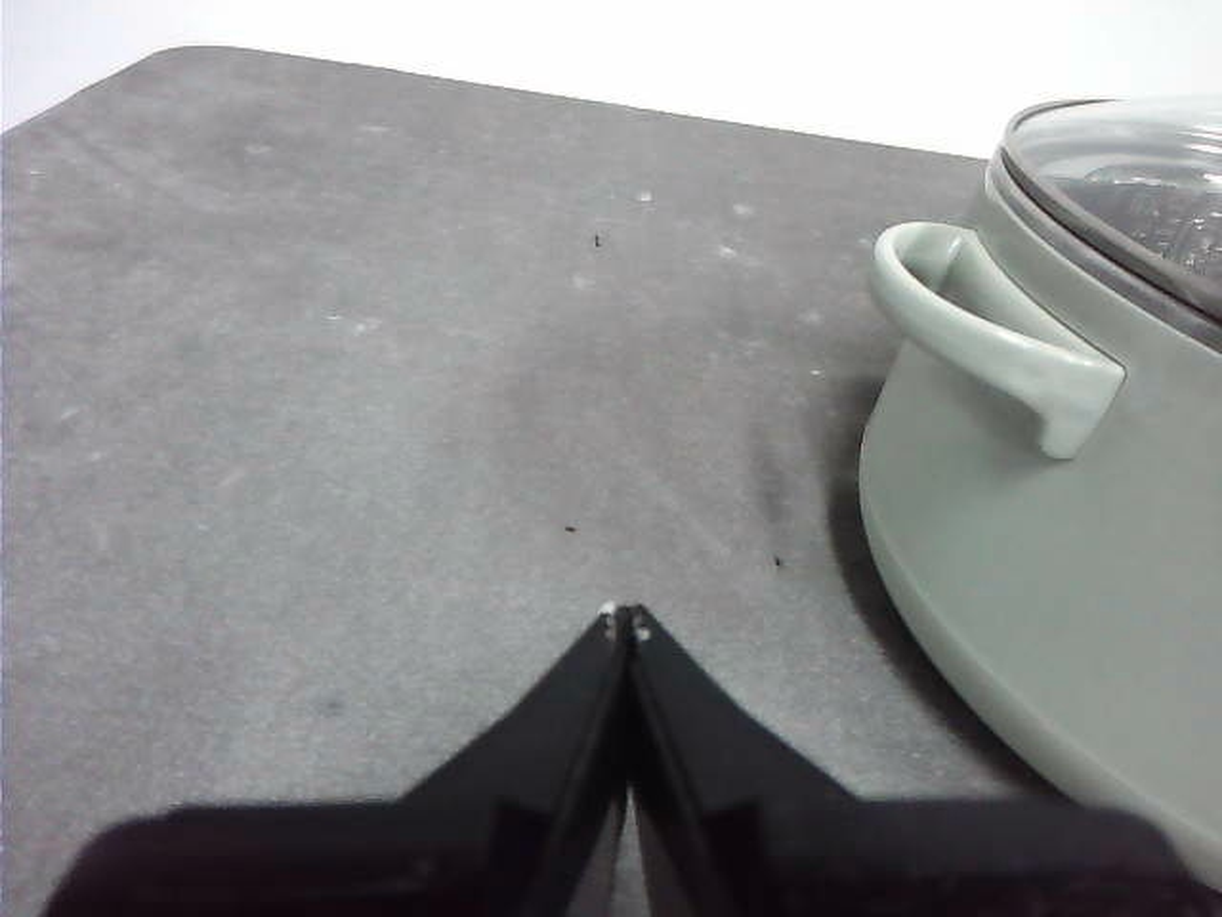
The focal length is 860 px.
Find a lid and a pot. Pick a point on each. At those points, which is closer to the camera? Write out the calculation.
Lid: at (1121, 209), depth ≈ 29.0 cm
Pot: at (1041, 449), depth ≈ 19.4 cm
Comparison: 19.4 < 29.0
Answer: pot
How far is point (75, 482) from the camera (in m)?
0.279
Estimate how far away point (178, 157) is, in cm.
49.5
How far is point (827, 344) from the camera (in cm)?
42.7
